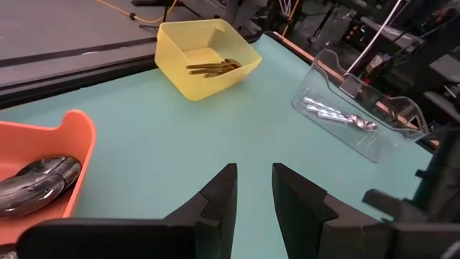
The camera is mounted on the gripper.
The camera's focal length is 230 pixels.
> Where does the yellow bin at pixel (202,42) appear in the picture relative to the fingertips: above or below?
Above.
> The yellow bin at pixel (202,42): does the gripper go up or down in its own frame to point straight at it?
Up.
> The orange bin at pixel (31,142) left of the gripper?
Yes.
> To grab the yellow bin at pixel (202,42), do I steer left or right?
Left.
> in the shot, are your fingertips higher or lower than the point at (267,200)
Higher.
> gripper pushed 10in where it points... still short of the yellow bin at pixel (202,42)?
Yes.
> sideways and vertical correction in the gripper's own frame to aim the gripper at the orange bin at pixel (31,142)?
197mm left / 27mm down.
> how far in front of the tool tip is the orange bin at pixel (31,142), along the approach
About 100mm.
